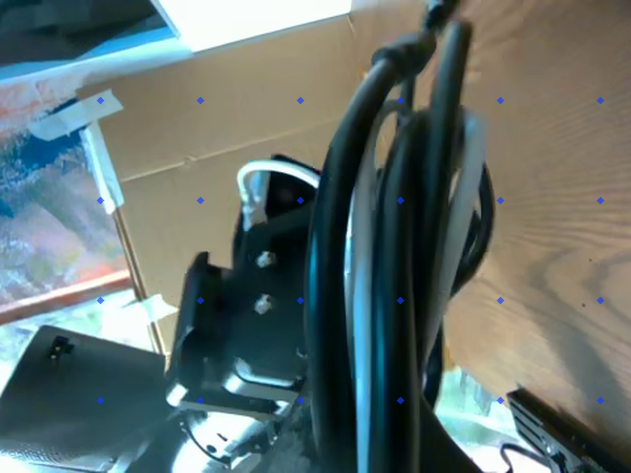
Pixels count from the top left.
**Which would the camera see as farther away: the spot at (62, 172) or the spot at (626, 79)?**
The spot at (62, 172).

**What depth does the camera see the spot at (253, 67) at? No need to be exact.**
About 92 centimeters.

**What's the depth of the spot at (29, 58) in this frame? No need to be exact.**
About 90 centimeters.

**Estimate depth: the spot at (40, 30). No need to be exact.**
About 90 centimeters.

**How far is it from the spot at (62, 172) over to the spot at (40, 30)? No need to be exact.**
About 29 centimeters.

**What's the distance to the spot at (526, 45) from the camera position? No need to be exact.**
About 32 centimeters.

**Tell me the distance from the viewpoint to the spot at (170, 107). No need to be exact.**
About 91 centimeters.

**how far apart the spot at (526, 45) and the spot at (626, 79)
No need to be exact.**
About 11 centimeters.

